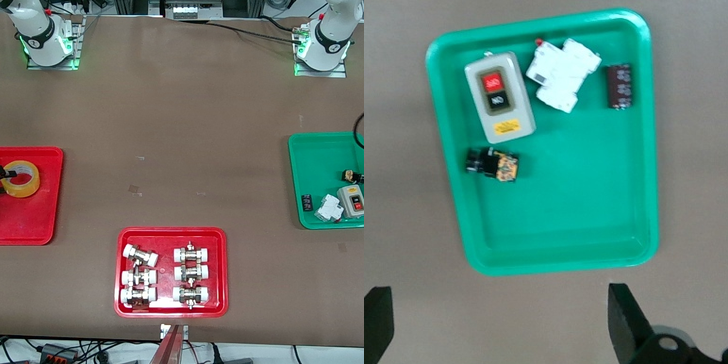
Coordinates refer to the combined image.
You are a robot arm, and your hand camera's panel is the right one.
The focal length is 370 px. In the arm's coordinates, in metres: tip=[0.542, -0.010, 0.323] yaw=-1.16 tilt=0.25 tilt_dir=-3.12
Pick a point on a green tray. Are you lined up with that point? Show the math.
Green tray: at (598, 226)
Where the gripper would land: (540, 123)
Offset right in the image ≈ 0.080 m
Offset up in the image ≈ -0.149 m
Image right, in the arm's axes = (cos(yaw), sin(yaw)) = (cos(-1.16), sin(-1.16)) = (0.399, -0.917)
Image up, in the arm's axes = (-sin(yaw), cos(yaw)) = (0.917, 0.399)
Move = offset right × image right + offset up × image up = 0.080 × (0.399, -0.917) + (-0.149) × (0.917, 0.399) = (-0.105, -0.133) m
Target = tip + move = (0.542, -0.010) + (-0.105, -0.133) = (0.437, -0.143) m
Length of the move = √((-0.105)² + (-0.133)²) = 0.169 m
Lined up (within 0.02 m)? 0.169 ≥ 0.02, so no
